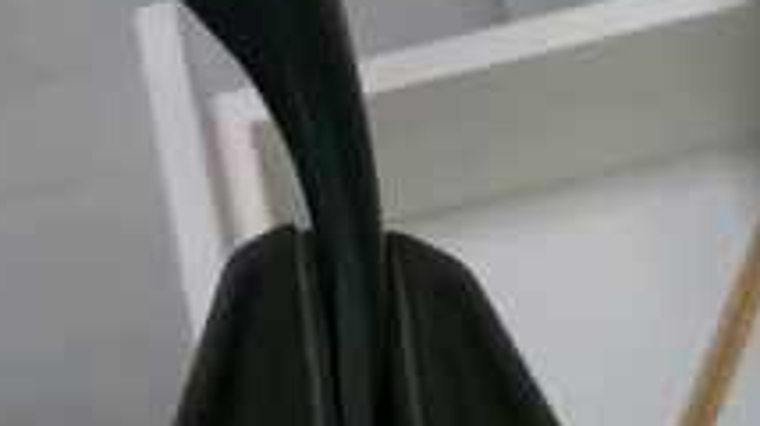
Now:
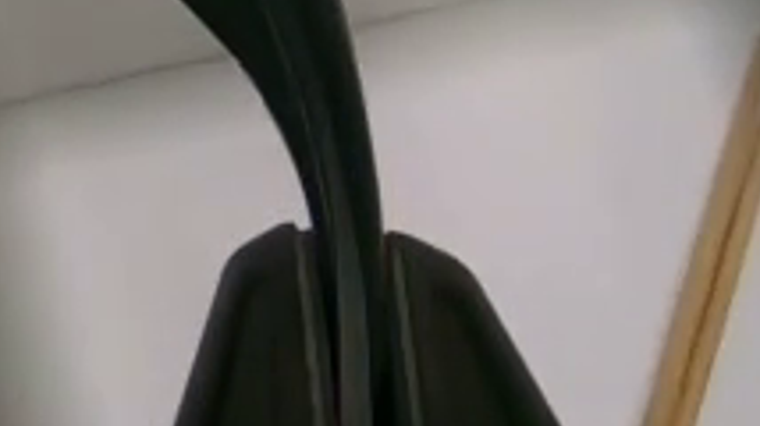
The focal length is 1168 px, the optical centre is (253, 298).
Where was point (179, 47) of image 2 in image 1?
[430, 208]
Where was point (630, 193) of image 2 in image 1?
[687, 287]
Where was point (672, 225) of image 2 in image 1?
[712, 305]
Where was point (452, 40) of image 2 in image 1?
[585, 199]
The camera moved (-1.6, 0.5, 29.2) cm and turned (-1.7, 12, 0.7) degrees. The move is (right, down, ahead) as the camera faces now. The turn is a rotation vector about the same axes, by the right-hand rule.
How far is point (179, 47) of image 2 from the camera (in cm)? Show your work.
In image 1: (430, 208)
Lens distortion: small
With the camera's turn undone = (430, 208) rotated by (1.7, -12, -0.7) degrees = (183, 173)
Parallax in y = 173 − 47 = 126 px
Pixels from centre = 173 − 298 = -125 px
Depth = (focal length × move down − pixels from centre × move ahead) / parallax = (1168 × 0.5 − (-125) × 29.2) / 126 = (584 − (-3650)) / 126 = 4234 / 126 = 33.6 cm
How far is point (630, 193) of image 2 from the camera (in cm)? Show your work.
In image 1: (687, 287)
Lens distortion: small
With the camera's turn undone = (687, 287) rotated by (1.7, -12, -0.7) degrees = (425, 250)
Parallax in x = 425 − 630 = -205 px
Pixels from centre = 425 − 253 = 172 px
Depth = (focal length × move right − pixels from centre × move ahead) / parallax = (1168 × (-1.6) − 172 × 29.2) / (-205) = (-1868.8 − 5022.4) / (-205) = -6891.2 / (-205) = 33.6 cm
